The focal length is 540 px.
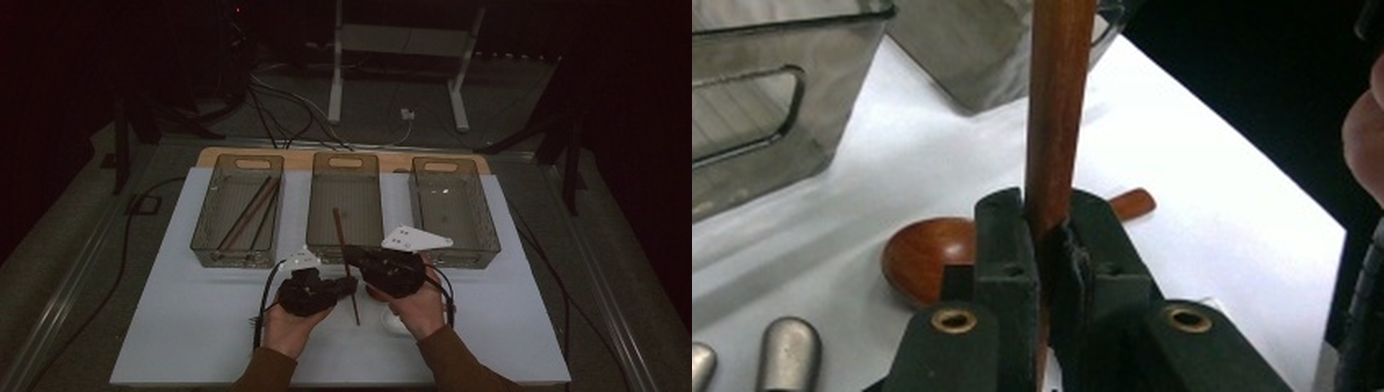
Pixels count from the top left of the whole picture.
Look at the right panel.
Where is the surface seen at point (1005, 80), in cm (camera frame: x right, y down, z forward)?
(-1.8, -6.0, 28.6)

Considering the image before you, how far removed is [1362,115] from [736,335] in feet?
0.589

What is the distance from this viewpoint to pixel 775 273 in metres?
0.174

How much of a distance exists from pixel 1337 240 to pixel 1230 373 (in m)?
0.423

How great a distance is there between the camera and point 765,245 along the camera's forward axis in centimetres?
17.9

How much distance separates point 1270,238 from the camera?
14.75 inches

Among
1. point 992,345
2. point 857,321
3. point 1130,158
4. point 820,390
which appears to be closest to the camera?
point 992,345

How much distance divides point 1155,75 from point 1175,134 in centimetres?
7.7

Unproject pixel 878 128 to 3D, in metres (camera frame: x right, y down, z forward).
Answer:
(-0.074, -0.031, 0.247)

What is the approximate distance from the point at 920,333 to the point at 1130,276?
0.030 metres

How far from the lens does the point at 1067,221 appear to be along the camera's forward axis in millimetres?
95

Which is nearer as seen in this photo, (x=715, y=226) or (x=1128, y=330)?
(x=1128, y=330)

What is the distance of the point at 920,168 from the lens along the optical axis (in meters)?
0.245

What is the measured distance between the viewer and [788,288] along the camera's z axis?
0.173 metres

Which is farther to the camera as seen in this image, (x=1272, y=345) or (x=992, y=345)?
(x=1272, y=345)

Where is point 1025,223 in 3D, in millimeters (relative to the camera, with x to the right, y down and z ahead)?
(-2, 5, 94)

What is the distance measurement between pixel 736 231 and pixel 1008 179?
0.434 ft

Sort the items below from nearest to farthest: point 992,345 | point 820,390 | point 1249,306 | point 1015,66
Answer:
point 992,345
point 820,390
point 1015,66
point 1249,306

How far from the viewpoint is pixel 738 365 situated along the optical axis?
0.149 m

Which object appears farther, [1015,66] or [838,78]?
[1015,66]

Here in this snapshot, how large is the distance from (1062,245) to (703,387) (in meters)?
0.115

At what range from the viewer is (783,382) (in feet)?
0.489

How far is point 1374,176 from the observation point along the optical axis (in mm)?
133
